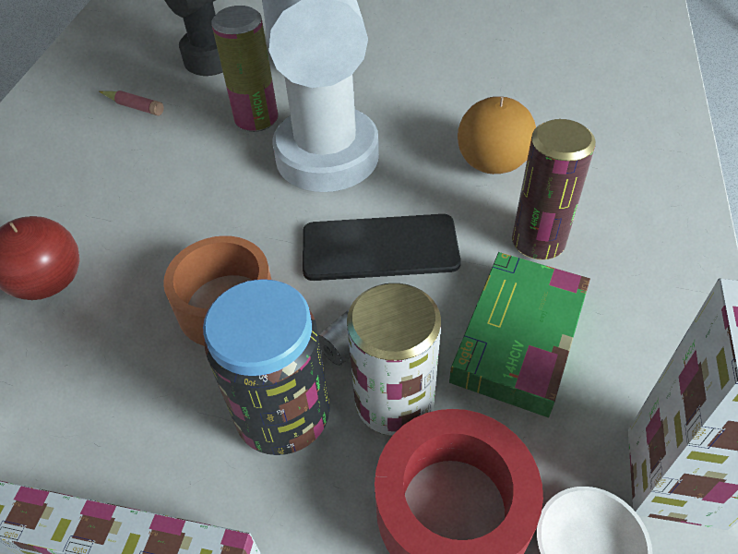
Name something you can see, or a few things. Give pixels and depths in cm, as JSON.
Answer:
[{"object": "can", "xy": [245, 66], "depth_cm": 71.5}, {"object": "jar", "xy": [268, 365], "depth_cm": 42.7}, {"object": "marker", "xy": [135, 102], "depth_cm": 80.9}, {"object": "box", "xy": [520, 333], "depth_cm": 56.1}]

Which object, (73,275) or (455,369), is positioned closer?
(455,369)

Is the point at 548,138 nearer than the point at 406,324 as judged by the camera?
No

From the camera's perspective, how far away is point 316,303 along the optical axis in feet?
2.043

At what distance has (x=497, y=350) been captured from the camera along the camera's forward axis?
55.1 cm

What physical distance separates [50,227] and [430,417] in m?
0.387

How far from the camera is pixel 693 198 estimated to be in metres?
0.692

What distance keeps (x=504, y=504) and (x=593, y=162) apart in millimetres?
409

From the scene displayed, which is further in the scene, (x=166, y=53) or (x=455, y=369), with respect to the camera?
(x=166, y=53)

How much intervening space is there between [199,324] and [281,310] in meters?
0.147

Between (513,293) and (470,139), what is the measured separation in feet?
0.603

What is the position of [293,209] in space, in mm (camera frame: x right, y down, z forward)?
(-80, -72, 703)

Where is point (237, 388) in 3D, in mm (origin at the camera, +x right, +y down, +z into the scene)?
(-88, 75, 445)

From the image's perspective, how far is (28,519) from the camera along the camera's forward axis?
45.6 cm

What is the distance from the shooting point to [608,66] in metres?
0.847

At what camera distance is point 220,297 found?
0.459 metres

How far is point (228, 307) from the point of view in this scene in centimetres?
45.3

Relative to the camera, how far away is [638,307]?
60.7cm
